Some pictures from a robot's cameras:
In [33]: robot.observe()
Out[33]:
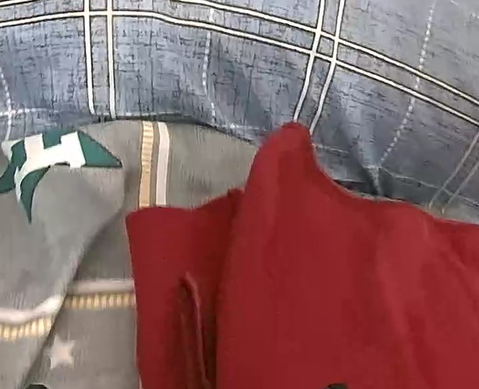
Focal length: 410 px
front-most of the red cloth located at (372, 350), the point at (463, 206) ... the red cloth located at (372, 350)
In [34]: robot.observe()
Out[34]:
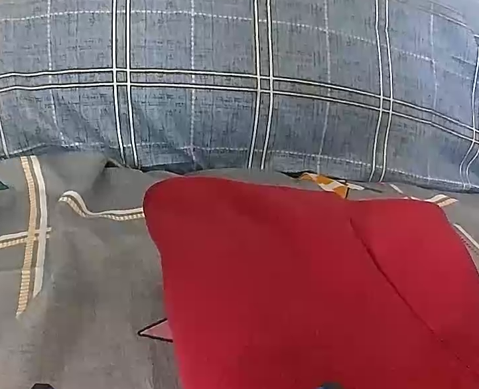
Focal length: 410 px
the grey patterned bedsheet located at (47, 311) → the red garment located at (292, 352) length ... 14.4 centimetres
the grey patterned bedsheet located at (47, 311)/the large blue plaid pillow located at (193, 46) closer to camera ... the grey patterned bedsheet
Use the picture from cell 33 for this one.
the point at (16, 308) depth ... 16.6 centimetres
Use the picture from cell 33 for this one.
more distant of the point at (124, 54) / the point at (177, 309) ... the point at (124, 54)
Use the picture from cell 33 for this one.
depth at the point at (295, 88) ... 27.4 centimetres
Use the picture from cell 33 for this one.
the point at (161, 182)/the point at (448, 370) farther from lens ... the point at (161, 182)
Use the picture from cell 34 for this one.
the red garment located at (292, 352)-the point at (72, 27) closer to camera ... the red garment located at (292, 352)
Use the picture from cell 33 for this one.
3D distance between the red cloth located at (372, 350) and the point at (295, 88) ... 17.8 centimetres
